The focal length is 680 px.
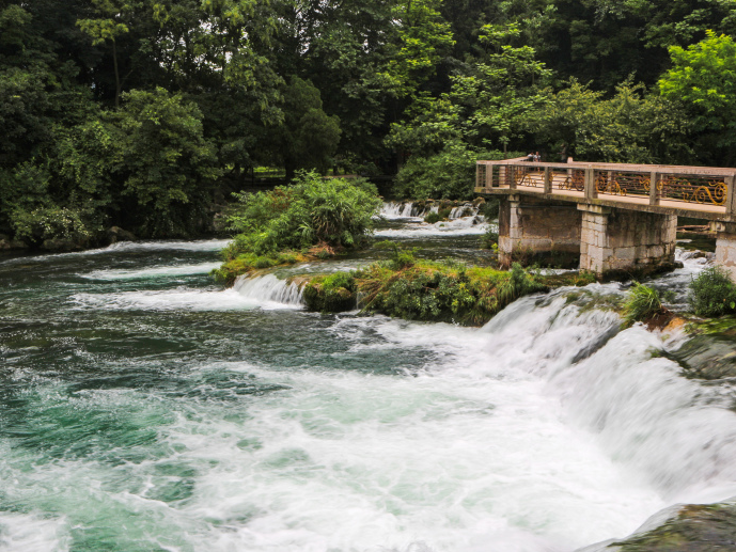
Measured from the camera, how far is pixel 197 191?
124 ft

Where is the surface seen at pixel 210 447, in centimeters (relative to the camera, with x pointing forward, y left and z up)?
(1083, 249, -274)

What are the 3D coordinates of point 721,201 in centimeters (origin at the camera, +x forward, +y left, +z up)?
(1592, -834, 176)

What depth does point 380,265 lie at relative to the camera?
21.2 m

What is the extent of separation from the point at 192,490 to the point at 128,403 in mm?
4173

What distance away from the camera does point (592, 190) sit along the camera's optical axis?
748 inches

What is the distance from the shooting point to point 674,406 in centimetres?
1027

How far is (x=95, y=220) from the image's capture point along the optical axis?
35070 millimetres

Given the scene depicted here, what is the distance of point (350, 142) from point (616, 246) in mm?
29802

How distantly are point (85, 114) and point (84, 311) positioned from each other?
19.2 meters

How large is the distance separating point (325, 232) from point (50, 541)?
1889 cm

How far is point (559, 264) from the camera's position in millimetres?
22766

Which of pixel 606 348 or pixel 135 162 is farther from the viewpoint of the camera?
pixel 135 162

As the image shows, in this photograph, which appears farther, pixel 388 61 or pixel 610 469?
pixel 388 61

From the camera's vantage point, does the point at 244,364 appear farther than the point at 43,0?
No

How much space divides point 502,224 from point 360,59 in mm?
24293

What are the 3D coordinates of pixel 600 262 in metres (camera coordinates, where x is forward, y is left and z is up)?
(18.91, -6.52, 0.38)

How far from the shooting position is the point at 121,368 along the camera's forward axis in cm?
1513

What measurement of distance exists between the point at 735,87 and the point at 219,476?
3407cm

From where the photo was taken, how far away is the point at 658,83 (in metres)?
36.2

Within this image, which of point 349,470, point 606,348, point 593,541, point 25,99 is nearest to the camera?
point 593,541

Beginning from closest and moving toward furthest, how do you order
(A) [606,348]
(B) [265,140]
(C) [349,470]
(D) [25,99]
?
(C) [349,470], (A) [606,348], (D) [25,99], (B) [265,140]

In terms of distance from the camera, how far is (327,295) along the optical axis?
20123mm
